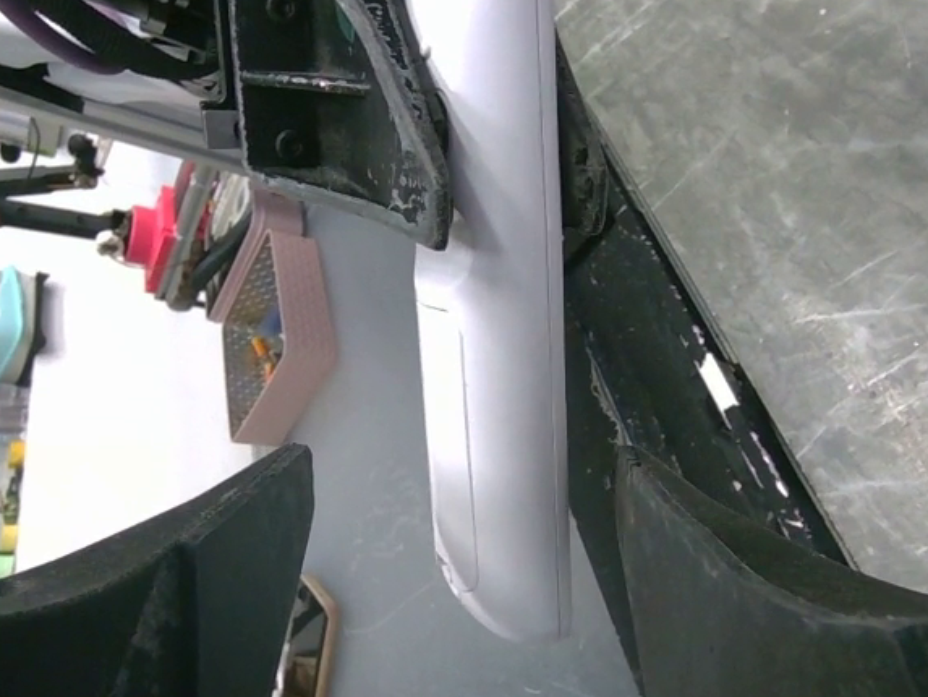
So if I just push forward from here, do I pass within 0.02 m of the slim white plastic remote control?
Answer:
No
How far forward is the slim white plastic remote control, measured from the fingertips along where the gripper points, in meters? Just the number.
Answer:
0.009
